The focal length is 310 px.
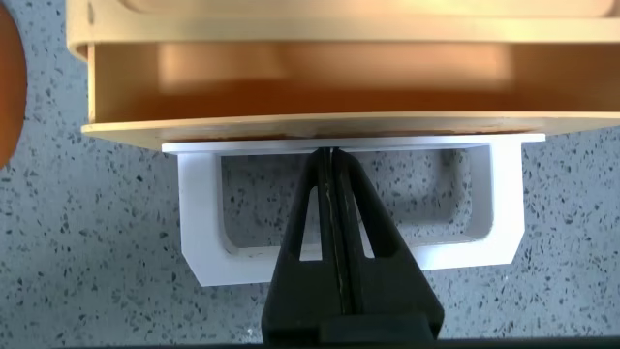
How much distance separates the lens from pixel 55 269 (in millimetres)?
154

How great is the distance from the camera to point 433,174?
0.18 m

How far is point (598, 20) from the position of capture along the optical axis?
102 mm

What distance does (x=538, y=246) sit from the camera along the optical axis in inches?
7.15

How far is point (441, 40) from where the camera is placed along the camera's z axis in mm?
95

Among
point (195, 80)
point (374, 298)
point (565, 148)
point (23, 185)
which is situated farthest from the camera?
point (565, 148)

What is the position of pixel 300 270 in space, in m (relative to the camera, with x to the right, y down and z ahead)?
(-0.001, 0.023, 0.075)

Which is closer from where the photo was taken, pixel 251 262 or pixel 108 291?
pixel 251 262

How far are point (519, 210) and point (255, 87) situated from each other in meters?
0.12

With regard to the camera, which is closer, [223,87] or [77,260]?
[223,87]

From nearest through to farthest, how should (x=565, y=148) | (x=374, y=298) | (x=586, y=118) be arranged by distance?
1. (x=374, y=298)
2. (x=586, y=118)
3. (x=565, y=148)

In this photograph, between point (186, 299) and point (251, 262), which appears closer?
point (251, 262)

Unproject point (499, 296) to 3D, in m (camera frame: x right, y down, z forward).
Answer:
(0.112, 0.070, 0.178)

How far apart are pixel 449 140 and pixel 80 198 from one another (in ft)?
0.57

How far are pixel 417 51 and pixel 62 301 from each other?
0.20 meters

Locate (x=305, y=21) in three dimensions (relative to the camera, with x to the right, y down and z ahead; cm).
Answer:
(0.0, -4.4, 9.2)

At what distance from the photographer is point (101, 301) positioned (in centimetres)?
15.6

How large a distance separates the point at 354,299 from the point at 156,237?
0.415ft

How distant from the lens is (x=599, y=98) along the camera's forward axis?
108 millimetres

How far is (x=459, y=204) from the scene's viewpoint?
17.7 centimetres

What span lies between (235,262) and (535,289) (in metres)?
0.17

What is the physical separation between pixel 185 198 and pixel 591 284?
0.23 meters

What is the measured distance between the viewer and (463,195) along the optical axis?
0.18 meters
